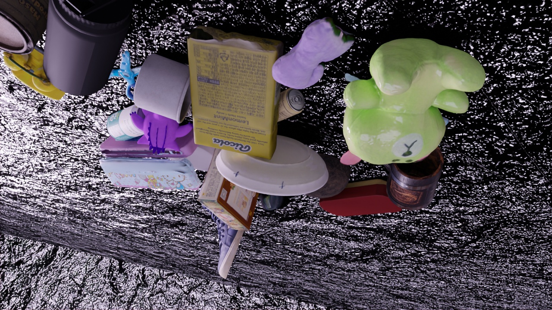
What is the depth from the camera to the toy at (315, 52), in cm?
46.7
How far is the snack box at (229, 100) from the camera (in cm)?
54.1
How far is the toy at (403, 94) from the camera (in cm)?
47.3
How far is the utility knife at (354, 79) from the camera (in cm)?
53.4
